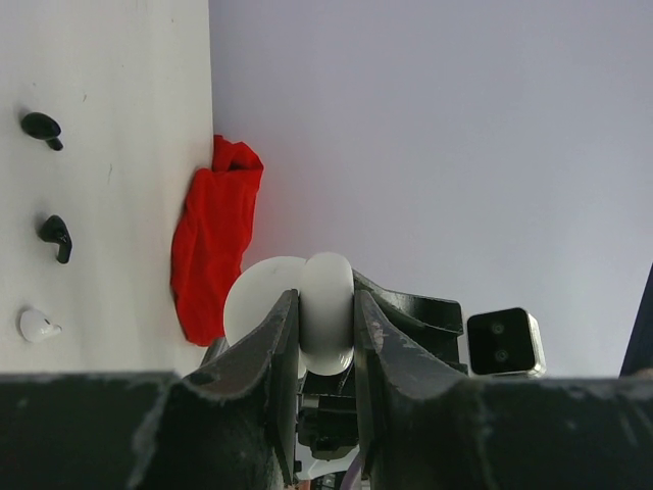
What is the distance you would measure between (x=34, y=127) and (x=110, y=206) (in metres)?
0.10

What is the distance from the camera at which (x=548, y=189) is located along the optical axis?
783mm

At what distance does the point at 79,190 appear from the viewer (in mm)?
262

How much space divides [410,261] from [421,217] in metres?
0.09

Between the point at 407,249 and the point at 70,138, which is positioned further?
the point at 407,249

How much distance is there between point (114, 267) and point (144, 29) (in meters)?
0.22

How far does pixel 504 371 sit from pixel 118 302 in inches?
11.60

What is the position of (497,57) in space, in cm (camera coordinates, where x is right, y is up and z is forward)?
(29.5, 33.4, 70.6)

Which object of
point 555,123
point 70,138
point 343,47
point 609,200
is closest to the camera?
point 70,138

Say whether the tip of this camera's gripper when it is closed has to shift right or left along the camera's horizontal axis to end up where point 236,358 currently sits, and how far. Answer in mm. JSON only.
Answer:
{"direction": "left", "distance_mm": 18}

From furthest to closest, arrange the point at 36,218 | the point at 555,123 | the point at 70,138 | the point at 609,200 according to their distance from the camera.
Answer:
1. the point at 609,200
2. the point at 555,123
3. the point at 70,138
4. the point at 36,218

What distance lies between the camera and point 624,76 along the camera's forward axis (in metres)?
0.73

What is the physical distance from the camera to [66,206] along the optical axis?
249 mm

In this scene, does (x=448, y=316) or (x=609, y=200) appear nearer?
(x=448, y=316)

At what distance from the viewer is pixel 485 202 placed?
783 millimetres

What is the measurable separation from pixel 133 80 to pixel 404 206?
21.23 inches

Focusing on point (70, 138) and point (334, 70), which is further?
point (334, 70)

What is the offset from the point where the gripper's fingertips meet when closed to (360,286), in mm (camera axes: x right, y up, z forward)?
(15, 0, 33)

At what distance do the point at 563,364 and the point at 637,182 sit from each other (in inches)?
16.80

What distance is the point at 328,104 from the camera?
0.71m

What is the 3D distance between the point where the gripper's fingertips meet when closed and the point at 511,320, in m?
0.17

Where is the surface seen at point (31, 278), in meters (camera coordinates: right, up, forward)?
(-0.166, -0.019, 0.216)

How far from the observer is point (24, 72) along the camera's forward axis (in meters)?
0.21

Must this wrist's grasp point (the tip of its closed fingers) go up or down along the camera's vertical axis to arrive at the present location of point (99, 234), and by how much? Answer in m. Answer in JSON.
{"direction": "up", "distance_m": 0.027}

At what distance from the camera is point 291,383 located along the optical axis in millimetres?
111

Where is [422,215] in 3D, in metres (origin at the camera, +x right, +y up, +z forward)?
(0.177, 0.056, 0.783)

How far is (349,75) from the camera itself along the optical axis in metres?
0.70
